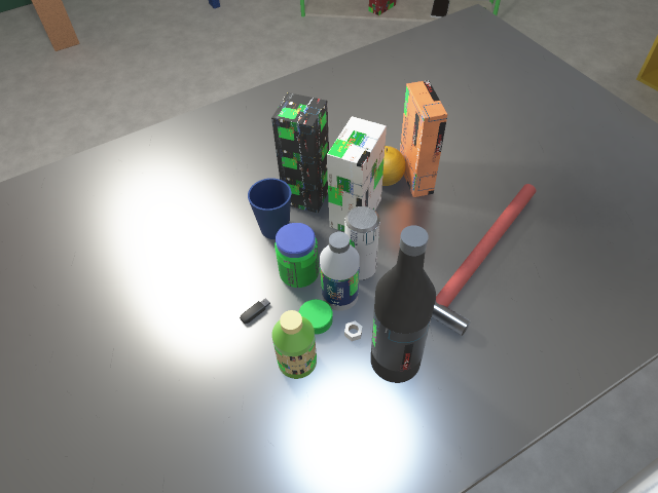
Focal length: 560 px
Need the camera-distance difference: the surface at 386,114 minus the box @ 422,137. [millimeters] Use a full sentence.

The depth of the surface at 386,114 minus the depth of the box @ 422,137 comes out to 267 millimetres.

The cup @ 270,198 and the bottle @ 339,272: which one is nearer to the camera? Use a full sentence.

The nearer to the camera, of the cup @ 270,198 and the bottle @ 339,272, is the bottle.

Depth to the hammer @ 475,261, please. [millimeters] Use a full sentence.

Seen from the camera, the hammer @ 475,261 lies at a depth of 926 millimetres.

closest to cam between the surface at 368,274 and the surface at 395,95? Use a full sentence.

Of the surface at 368,274 and the surface at 395,95, the lower depth value goes to the surface at 368,274.

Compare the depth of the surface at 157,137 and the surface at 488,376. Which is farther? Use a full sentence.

Of the two, the surface at 157,137 and the surface at 488,376, the farther is the surface at 157,137.

